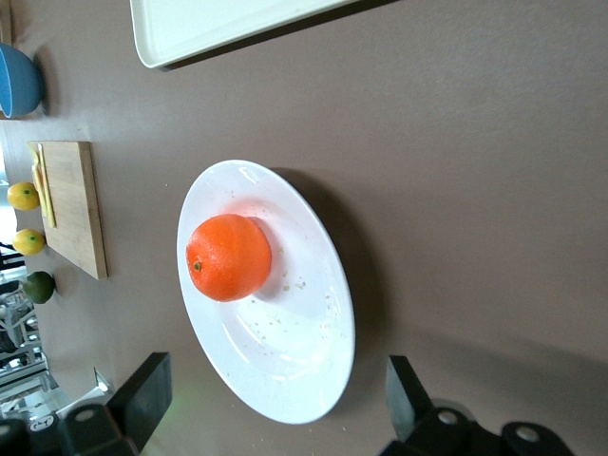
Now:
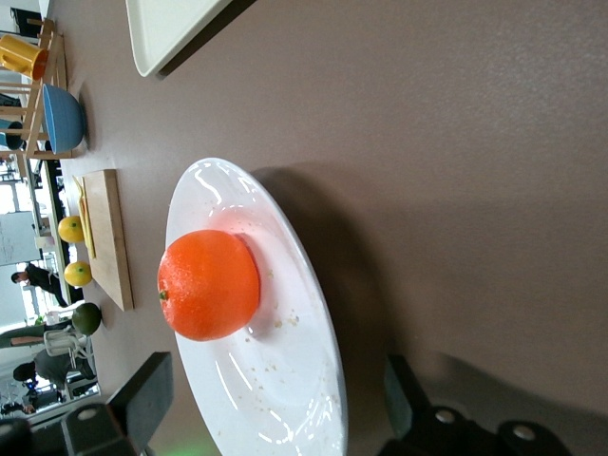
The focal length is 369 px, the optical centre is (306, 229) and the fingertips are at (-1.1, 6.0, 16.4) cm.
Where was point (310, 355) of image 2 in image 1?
[313, 310]
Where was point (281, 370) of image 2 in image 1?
[285, 322]
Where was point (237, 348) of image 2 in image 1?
[242, 308]
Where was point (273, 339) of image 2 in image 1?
[279, 299]
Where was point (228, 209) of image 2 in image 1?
[246, 198]
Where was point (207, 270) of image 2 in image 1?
[236, 247]
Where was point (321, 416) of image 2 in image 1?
[323, 354]
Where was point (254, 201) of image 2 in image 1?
[277, 196]
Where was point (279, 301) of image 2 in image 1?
[288, 271]
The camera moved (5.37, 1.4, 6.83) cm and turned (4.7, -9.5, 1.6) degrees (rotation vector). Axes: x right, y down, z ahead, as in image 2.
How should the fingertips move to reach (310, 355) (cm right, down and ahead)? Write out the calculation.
In image 1: (313, 310)
Lens distortion: small
Corrected for the turn = (313, 310) rotated by (-4.7, 9.5, -1.6) degrees = (379, 343)
Disparity in x = 379 - 310 = 69 px
Pixels from centre = 379 - 306 = 73 px
Depth = (focal length * move right - pixels from centre * move ahead) / disparity = (369 * 5.37 - 73 * 6.83) / 69 = (1981.53 - 498.59) / 69 = 1482.94 / 69 = 21.5 cm
Right of the camera = (x - centre x) * depth / focal length = (310 - 306) * 21.5 / 369 = 0.2 cm
Down from the camera = (y - centre y) * depth / focal length = (355 - 229) * 21.5 / 369 = 7.3 cm
Offset = (right, down, depth) - fingertips = (0.2, 7.3, 21.5) - (-1.1, 6.0, 16.4) = (1.3, 1.3, 5.1) cm
Between the fingers? no
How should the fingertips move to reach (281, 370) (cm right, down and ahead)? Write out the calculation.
In image 1: (285, 322)
Lens distortion: small
Corrected for the turn = (285, 322) rotated by (-4.7, 9.5, -1.6) degrees = (350, 355)
Disparity in x = 350 - 281 = 69 px
Pixels from centre = 350 - 306 = 44 px
Depth = (focal length * move right - pixels from centre * move ahead) / disparity = (369 * 5.37 - 44 * 6.83) / 69 = (1981.53 - 300.52) / 69 = 1681.01 / 69 = 24.4 cm
Right of the camera = (x - centre x) * depth / focal length = (281 - 306) * 24.4 / 369 = -1.7 cm
Down from the camera = (y - centre y) * depth / focal length = (370 - 229) * 24.4 / 369 = 9.3 cm
Offset = (right, down, depth) - fingertips = (-1.7, 9.3, 24.4) - (-1.1, 6.0, 16.4) = (-0.6, 3.3, 8.0) cm
Between the fingers? no
